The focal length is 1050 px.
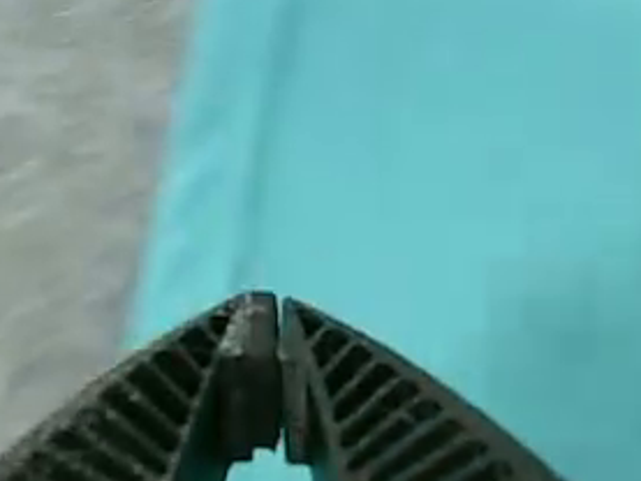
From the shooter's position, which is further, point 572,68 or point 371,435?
point 572,68

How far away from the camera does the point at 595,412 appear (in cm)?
20.8

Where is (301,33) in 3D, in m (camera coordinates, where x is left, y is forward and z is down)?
(0.004, 0.216, -0.043)

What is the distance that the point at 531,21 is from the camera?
216 millimetres

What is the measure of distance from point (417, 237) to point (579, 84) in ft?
0.152

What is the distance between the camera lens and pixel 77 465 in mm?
98

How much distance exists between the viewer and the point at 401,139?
0.700 ft

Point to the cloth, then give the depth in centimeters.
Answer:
[639,287], 21.1 centimeters

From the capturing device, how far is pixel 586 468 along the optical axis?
0.207m

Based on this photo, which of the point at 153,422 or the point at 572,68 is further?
the point at 572,68

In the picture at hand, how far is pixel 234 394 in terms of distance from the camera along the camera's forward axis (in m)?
0.120

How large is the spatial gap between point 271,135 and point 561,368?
0.240 ft

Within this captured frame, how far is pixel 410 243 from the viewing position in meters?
0.211

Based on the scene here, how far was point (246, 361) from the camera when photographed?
0.393 ft

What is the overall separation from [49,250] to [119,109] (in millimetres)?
32

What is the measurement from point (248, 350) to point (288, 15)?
0.113 meters

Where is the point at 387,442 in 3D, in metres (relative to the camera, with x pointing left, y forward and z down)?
(-0.006, 0.104, 0.019)
